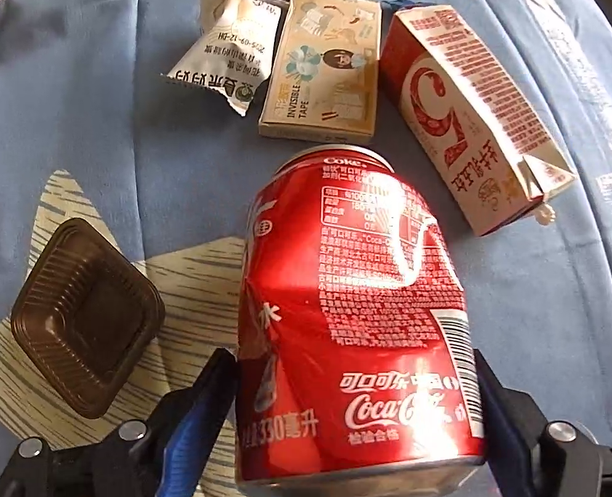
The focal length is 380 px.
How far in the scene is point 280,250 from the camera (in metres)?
0.099

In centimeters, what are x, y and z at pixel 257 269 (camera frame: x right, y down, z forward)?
(-1.3, 0.5, 9.8)

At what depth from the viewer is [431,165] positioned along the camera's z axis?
193 millimetres

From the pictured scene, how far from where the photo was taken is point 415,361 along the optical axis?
3.13 inches

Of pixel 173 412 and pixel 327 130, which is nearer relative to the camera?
pixel 173 412

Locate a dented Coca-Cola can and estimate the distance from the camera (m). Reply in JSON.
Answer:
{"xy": [356, 313], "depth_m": 0.087}

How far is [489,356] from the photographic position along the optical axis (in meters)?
0.172

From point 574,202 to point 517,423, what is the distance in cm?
18.7

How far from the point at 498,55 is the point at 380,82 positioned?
0.101 m

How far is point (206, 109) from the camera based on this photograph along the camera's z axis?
0.642 ft

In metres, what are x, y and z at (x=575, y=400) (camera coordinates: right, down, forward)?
(0.155, 0.089, 0.167)

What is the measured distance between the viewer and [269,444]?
0.244 feet

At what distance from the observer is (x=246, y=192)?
186mm

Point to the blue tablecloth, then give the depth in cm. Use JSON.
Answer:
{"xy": [596, 289], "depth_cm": 18.2}

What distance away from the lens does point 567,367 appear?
0.171 m

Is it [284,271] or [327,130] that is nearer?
[284,271]

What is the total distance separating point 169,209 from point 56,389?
104 mm

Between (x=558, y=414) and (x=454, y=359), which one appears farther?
(x=558, y=414)

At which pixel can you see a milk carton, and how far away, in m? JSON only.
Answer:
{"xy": [473, 116], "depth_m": 0.145}
